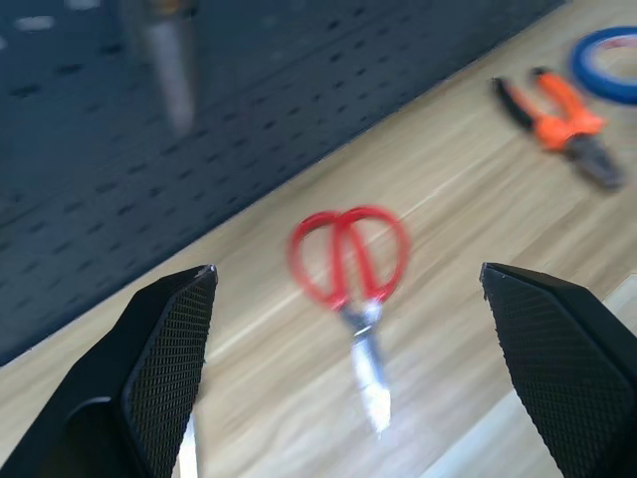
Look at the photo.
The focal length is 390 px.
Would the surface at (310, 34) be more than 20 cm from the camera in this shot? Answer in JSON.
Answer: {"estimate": true}
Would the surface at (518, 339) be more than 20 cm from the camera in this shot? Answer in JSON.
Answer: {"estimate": false}
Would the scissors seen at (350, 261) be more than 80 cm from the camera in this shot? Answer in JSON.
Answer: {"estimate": false}
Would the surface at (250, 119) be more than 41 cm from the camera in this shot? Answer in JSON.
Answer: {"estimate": false}
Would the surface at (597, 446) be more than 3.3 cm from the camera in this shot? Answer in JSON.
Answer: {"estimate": true}
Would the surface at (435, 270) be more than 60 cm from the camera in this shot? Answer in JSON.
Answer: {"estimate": false}
